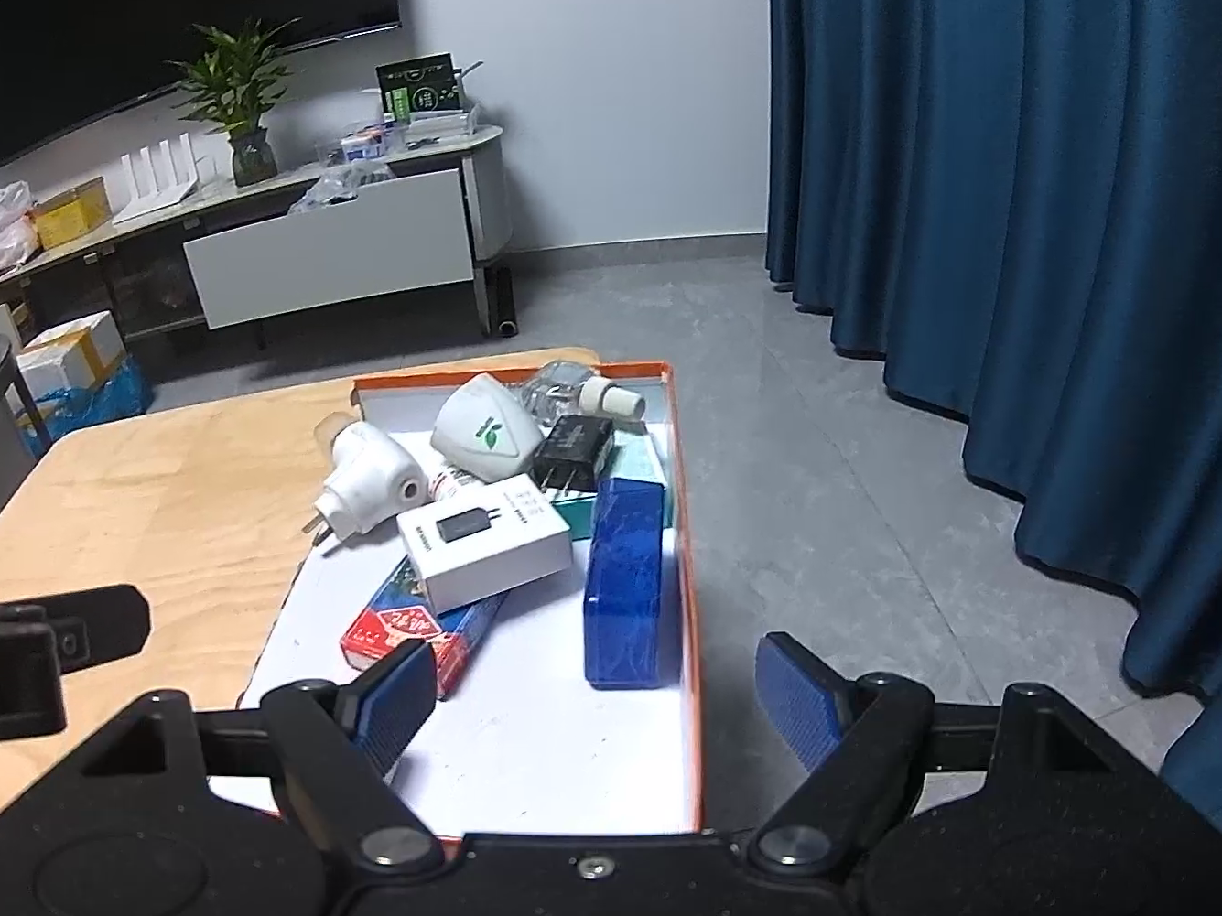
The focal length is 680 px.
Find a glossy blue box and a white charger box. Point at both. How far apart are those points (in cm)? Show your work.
Glossy blue box: at (624, 576), depth ≈ 27.0 cm
White charger box: at (481, 543), depth ≈ 30.9 cm
Gap in the image plane ≈ 6.5 cm
Depth gap = 30.9 − 27.0 = 3.9 cm
Straight-line distance = √(gap in the image plane² + depth gap²) = √(6.5² + 3.9²) = 7.6 cm
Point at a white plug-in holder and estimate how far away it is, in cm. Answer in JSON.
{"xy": [374, 480], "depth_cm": 36.5}
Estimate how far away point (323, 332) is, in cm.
152.1
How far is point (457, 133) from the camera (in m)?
1.274
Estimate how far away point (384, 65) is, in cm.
125.2
